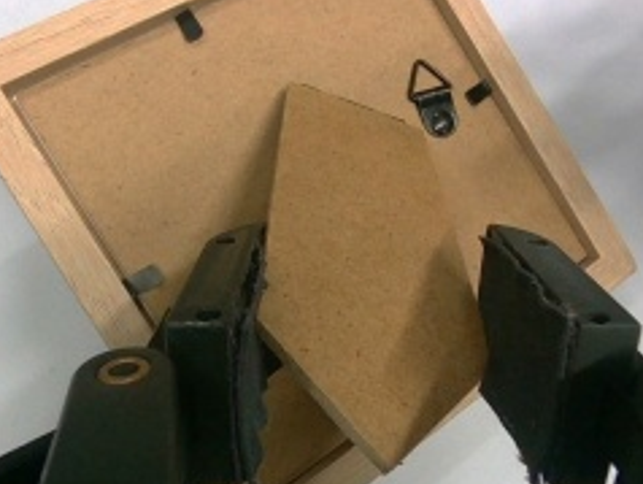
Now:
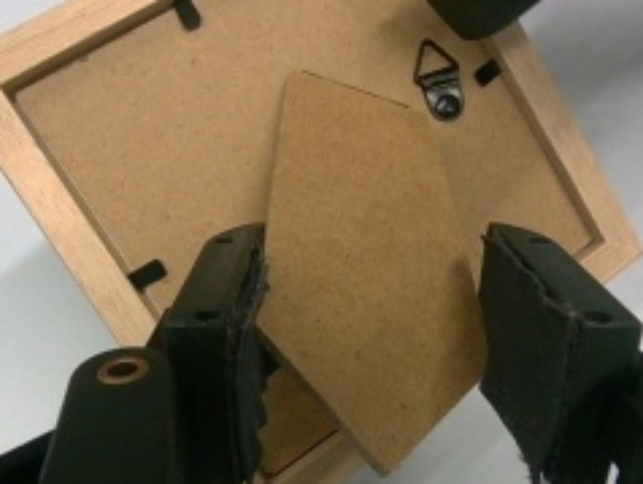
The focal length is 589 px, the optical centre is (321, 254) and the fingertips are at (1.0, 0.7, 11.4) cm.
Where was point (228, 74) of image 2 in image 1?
[228, 85]
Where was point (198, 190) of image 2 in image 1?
[196, 197]
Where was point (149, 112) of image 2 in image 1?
[149, 118]
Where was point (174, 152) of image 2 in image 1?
[172, 159]
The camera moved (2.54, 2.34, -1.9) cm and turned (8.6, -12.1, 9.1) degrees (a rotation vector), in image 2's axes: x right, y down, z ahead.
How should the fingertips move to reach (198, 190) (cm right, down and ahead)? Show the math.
Same point in image 1: (196, 197)
Lens distortion: small
With the camera's turn undone = (196, 197) rotated by (-8.6, 12.1, -9.1) degrees = (322, 296)
Shift in x = 322 - 198 = 124 px
Pixels from centre = 322 - 321 = 1 px
Depth = (focal length × move right - pixels from centre × move ahead) / shift = (589 × 2.54 - 1 × (-1.9)) / 124 = (1496.06 - (-1.9)) / 124 = 1497.96 / 124 = 12.1 cm
Right of the camera = (x - centre x) × depth / focal length = (198 - 321) × 12.1 / 589 = -2.5 cm
Down from the camera = (y - centre y) × depth / focal length = (190 - 254) × 12.1 / 589 = -1.3 cm
Offset = (right, down, depth) - fingertips = (-2.5, -1.3, 12.1) - (1.0, 0.7, 11.4) = (-3.5, -2.0, 0.7) cm
Between the fingers? maybe
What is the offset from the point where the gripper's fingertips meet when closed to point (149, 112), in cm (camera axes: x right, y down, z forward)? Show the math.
Same point in image 1: (149, 118)
Lens distortion: small
With the camera's turn undone = (149, 118) rotated by (-8.6, 12.1, -9.1) degrees = (269, 230)
Shift in x = 269 - 149 = 120 px
Pixels from centre = 269 - 321 = -52 px
Depth = (focal length × move right - pixels from centre × move ahead) / shift = (589 × 2.54 - (-52) × (-1.9)) / 120 = (1496.06 - 98.8) / 120 = 1397.26 / 120 = 11.6 cm
Right of the camera = (x - centre x) × depth / focal length = (149 - 321) × 11.6 / 589 = -3.4 cm
Down from the camera = (y - centre y) × depth / focal length = (112 - 254) × 11.6 / 589 = -2.8 cm
Offset = (right, down, depth) - fingertips = (-3.4, -2.8, 11.6) - (1.0, 0.7, 11.4) = (-4.4, -3.5, 0.2) cm
Between the fingers? no
